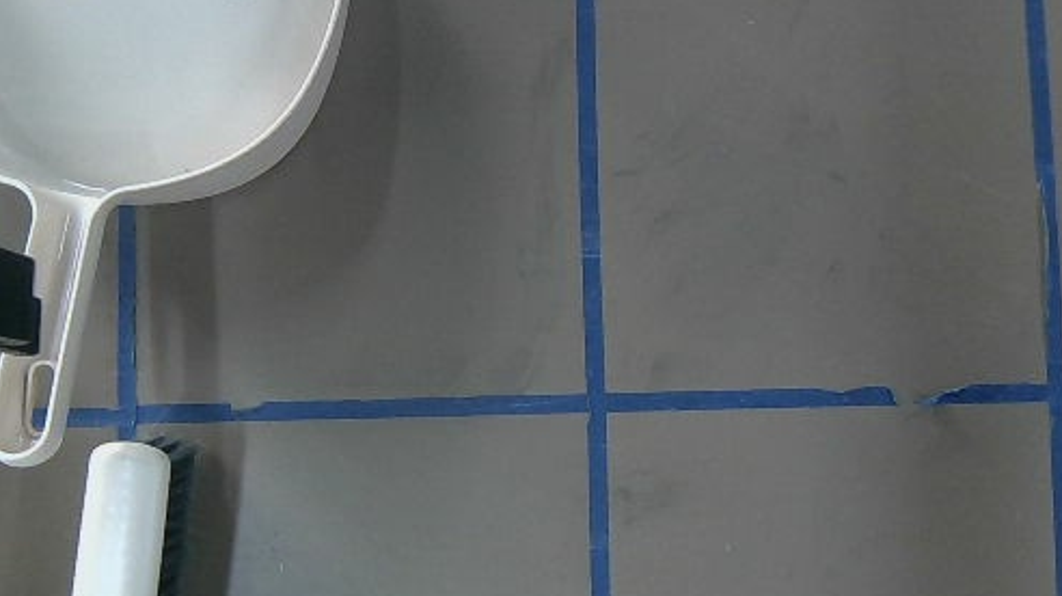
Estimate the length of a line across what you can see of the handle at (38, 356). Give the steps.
Real size ≈ 12.5 cm
Edge pixels: (16, 464), (71, 198)
Apparent size = √((71 - 16)² + (464 - 198)²) = 272 px
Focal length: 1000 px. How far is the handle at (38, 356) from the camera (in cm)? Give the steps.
Distance = focal length × real size / apparent size = 1000 × 12.5 / 272 = 46.0 cm
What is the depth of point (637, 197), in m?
0.521
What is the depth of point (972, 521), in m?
0.510
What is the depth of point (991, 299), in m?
0.515
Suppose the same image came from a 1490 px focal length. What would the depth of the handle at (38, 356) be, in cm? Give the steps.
Distance = focal length × real size / apparent size = 1490 × 12.5 / 272 = 68.5 cm
